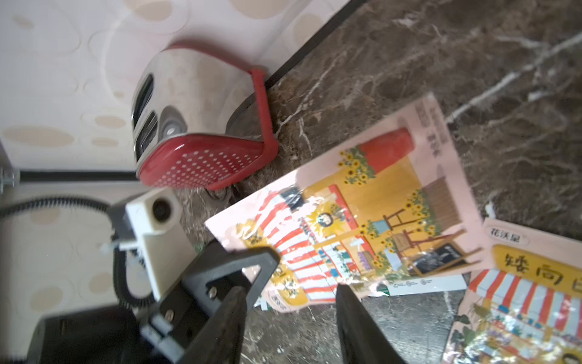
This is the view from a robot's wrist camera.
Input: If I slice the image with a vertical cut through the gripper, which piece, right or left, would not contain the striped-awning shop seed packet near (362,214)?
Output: Left.
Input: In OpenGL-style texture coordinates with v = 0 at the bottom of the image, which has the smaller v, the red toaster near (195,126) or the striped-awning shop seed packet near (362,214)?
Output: The striped-awning shop seed packet.
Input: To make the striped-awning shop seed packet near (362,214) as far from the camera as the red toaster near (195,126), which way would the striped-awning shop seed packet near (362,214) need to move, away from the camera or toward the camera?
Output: Away from the camera.
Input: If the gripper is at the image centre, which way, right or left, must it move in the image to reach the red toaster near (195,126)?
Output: Left.
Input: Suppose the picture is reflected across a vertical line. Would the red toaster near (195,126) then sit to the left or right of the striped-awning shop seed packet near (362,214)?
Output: Right.
